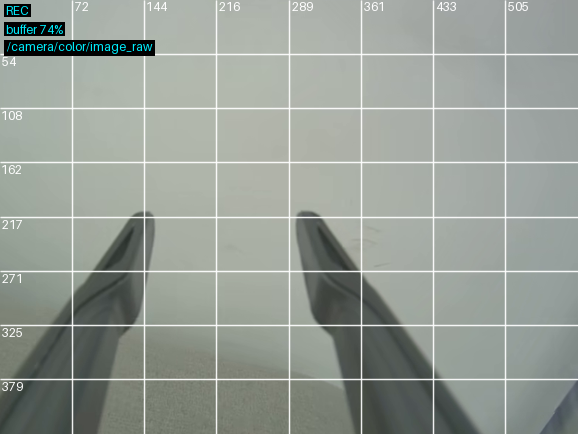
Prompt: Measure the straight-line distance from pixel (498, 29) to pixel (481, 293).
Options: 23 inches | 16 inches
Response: 16 inches

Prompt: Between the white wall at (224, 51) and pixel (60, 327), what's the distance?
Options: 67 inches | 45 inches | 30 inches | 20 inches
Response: 20 inches

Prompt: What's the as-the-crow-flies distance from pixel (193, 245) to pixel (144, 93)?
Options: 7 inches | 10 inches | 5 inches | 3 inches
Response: 10 inches

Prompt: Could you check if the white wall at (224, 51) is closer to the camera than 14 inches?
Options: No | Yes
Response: No

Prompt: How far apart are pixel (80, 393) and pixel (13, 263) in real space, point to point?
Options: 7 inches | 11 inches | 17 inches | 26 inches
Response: 26 inches

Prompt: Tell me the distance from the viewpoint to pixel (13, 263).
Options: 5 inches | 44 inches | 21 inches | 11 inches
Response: 21 inches

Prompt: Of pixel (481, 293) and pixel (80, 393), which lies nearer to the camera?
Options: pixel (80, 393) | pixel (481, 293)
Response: pixel (80, 393)

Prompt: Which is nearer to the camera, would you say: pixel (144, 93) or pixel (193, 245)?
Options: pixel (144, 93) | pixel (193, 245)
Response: pixel (144, 93)

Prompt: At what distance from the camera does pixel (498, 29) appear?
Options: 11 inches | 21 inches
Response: 21 inches

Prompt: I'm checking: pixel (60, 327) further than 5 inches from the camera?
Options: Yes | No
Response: No

